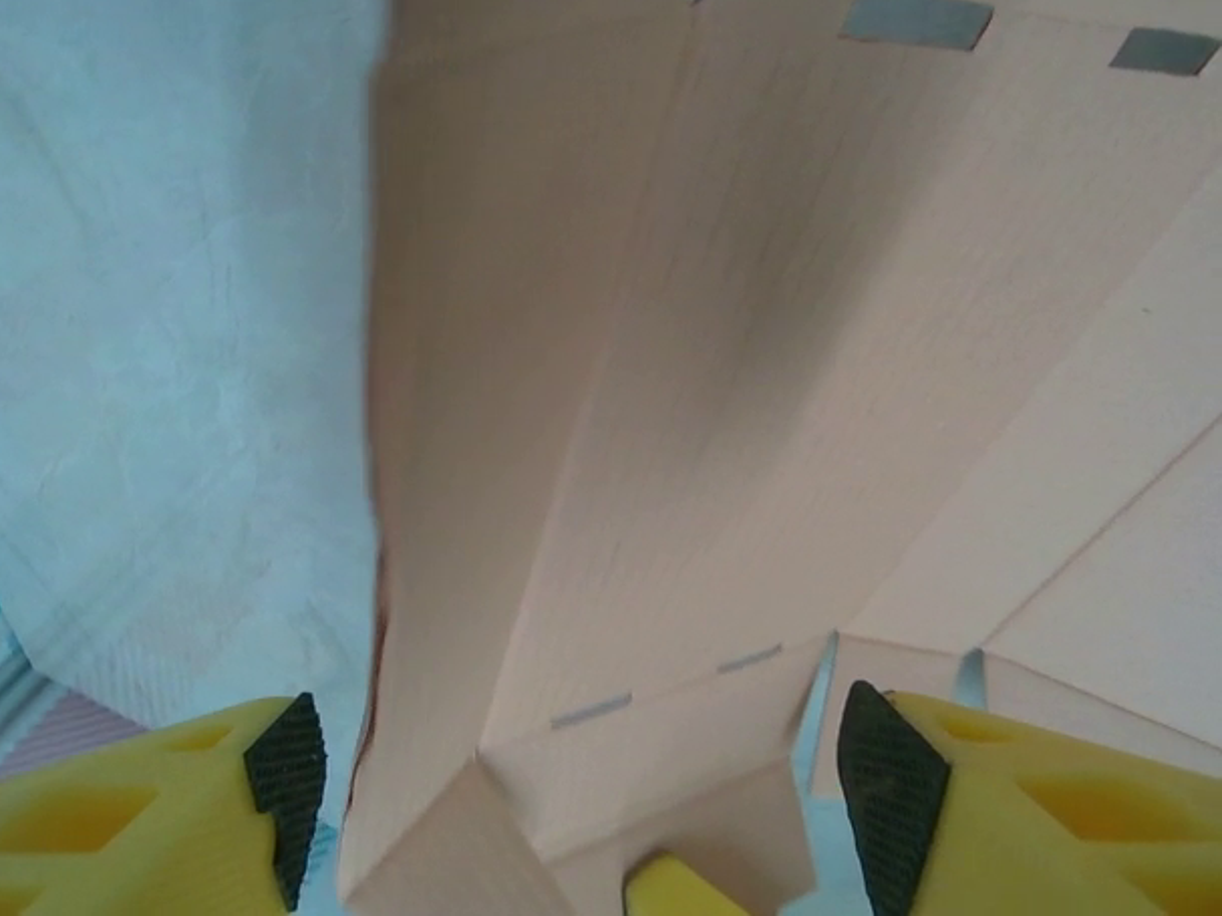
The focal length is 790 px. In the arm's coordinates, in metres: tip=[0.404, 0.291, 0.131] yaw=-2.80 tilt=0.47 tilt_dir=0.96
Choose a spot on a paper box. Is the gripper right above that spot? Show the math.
Paper box: pixel (800, 280)
Spot straight below the gripper: (744, 352)
Gap right in the picture ≈ 0.007 m
Gap up in the picture ≈ 0.009 m
Picture right, in the arm's axes = (cos(yaw), sin(yaw)) = (cos(-2.80), sin(-2.80)) = (-0.942, -0.335)
Picture up, in the arm's axes = (-sin(yaw), cos(yaw)) = (0.335, -0.942)
Move = gap right × picture right + gap up × picture up = 0.007 × (-0.942, -0.335) + 0.009 × (0.335, -0.942) = (-0.004, -0.011) m
Goal = tip + move = (0.404, 0.291) + (-0.004, -0.011) = (0.400, 0.280) m
Distance to move = √((-0.004)² + (-0.011)²) = 0.012 m
Lined up (within 0.02 m)? 0.012 < 0.02, so yes
